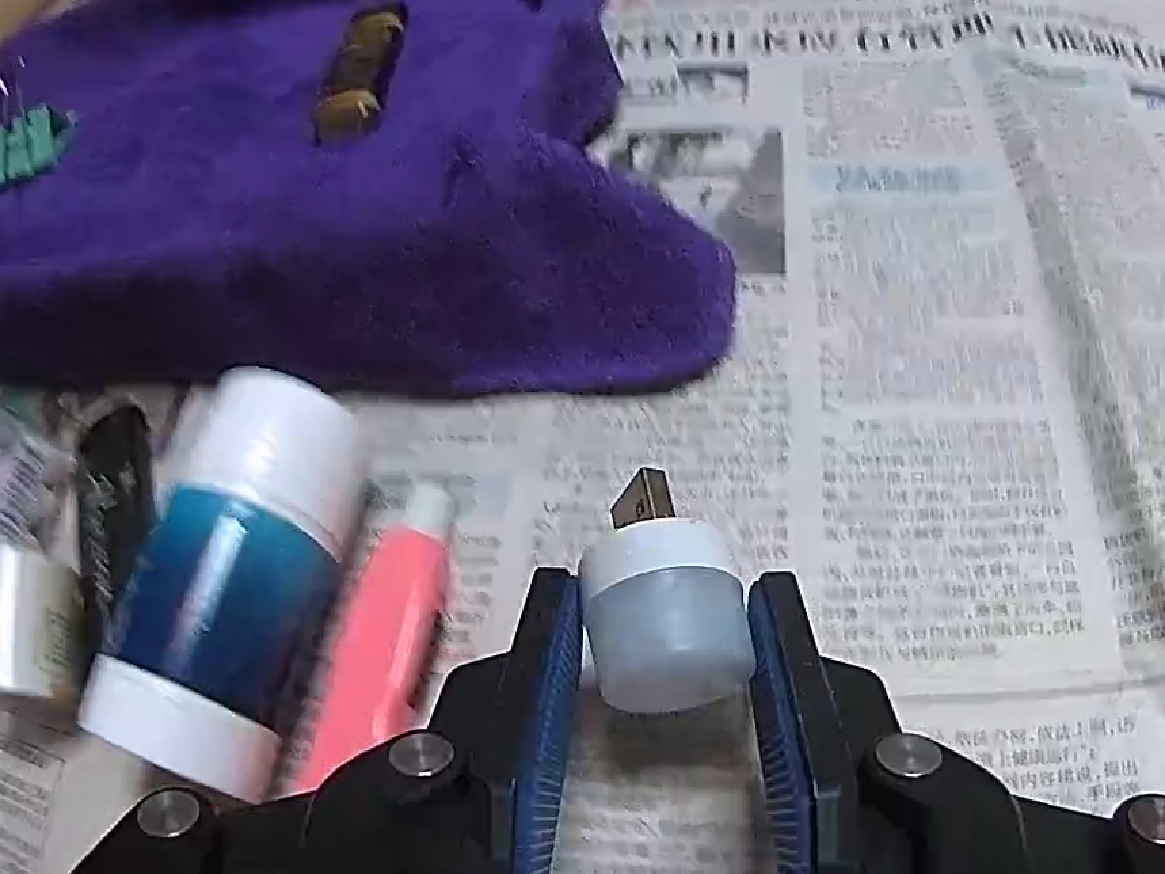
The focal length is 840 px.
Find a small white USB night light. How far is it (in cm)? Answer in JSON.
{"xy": [662, 614], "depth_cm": 10.6}
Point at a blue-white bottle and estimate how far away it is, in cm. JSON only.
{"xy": [235, 580], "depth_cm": 12.4}
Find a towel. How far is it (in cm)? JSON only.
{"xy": [269, 193], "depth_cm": 23.1}
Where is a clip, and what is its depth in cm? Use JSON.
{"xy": [25, 148], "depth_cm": 27.0}
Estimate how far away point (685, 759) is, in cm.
12.9
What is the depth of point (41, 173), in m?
0.273
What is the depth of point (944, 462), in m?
0.158
